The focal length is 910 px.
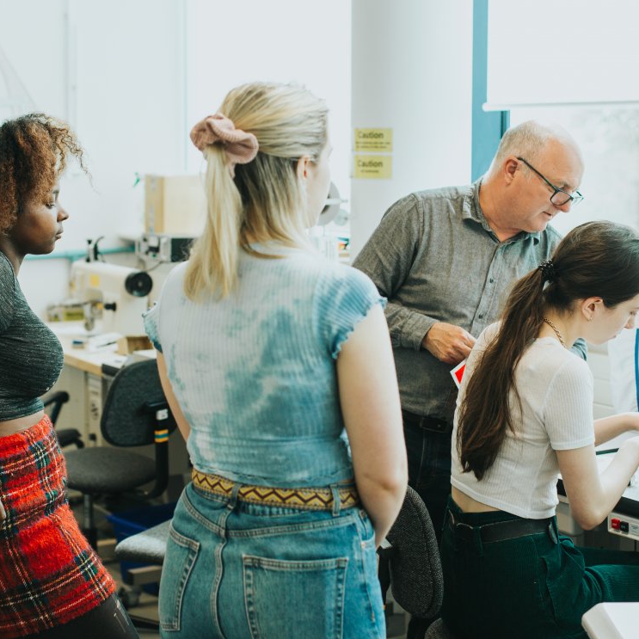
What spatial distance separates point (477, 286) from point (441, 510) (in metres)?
0.58

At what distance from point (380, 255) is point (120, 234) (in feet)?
9.79

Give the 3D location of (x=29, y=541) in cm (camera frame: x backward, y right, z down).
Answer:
(-159, -51, 39)

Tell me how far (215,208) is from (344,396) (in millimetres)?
300

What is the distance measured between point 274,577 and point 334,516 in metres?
0.11

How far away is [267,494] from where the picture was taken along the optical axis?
3.92 ft

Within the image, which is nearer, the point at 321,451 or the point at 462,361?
the point at 321,451

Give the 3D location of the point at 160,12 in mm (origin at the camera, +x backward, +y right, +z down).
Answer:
(-5045, -890, -1718)

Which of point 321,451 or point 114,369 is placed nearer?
point 321,451

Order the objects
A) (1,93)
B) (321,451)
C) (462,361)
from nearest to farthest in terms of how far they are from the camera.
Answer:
1. (321,451)
2. (462,361)
3. (1,93)

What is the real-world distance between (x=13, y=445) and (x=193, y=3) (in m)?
4.02

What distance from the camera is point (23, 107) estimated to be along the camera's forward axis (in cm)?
461

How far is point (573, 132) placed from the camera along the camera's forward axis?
3.13 m

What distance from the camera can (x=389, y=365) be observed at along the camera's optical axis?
120 cm

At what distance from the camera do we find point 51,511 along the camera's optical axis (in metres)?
1.64

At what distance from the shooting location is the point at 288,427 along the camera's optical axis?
3.87ft

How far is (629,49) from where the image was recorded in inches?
111

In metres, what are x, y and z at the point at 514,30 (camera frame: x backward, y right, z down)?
(-3.07, 0.66, -0.98)

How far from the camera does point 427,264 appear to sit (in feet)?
7.53

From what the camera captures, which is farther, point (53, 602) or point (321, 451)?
point (53, 602)

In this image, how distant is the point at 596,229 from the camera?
1823 mm

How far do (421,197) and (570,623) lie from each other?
3.60 ft

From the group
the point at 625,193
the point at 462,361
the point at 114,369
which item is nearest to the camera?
the point at 462,361
